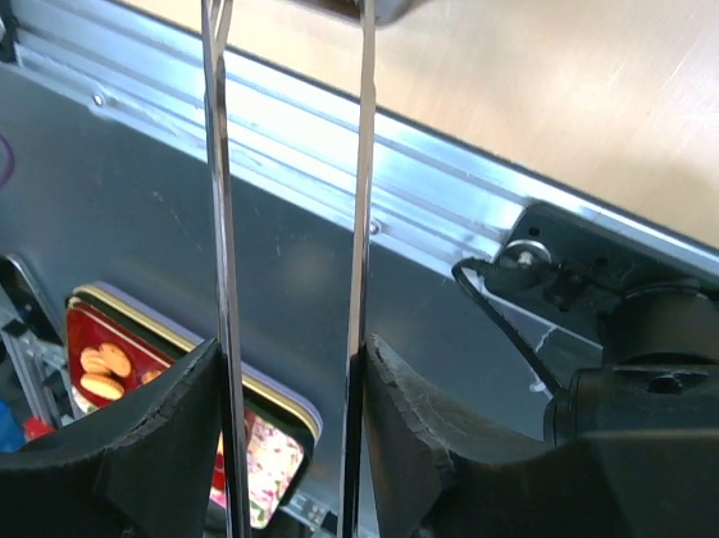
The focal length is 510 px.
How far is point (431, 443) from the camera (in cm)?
7.0
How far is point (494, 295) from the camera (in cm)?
32.8
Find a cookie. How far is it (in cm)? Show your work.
Position in the image: (113, 356)
Endpoints: (101, 345), (129, 373)
Apparent size = sqrt((129 - 101)^2 + (373 - 345)^2) = 40 px
Physical size ≈ 4.4 cm
Depth = focal length * physical size / apparent size = 510 * 4.4 / 40 = 56.1 cm
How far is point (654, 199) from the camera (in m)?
0.26
